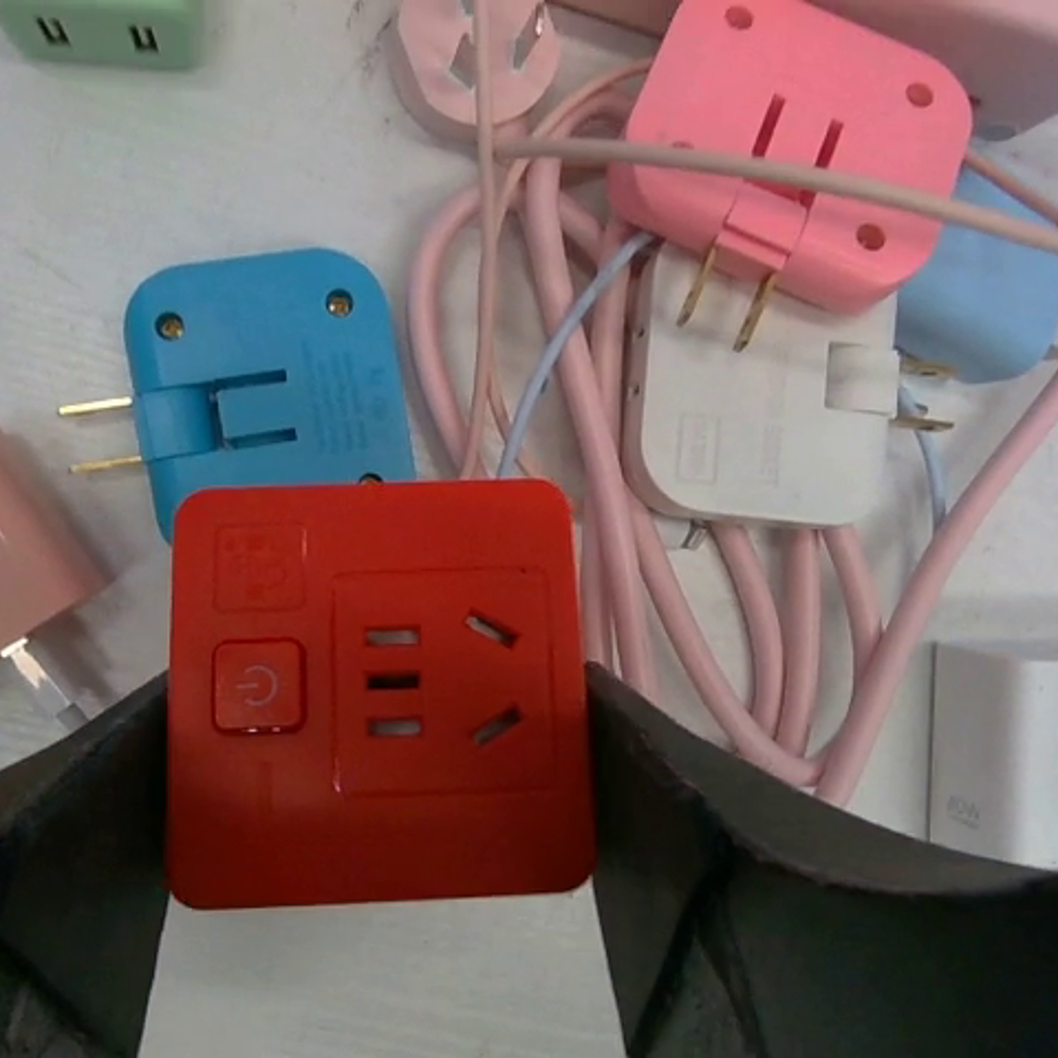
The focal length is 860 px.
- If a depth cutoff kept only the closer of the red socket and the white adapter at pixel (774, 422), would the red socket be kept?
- Yes
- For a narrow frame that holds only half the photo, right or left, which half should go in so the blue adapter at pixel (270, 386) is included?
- Left
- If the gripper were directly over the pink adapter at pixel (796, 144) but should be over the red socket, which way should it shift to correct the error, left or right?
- Left
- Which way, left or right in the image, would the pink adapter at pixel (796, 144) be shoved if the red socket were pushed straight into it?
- Right
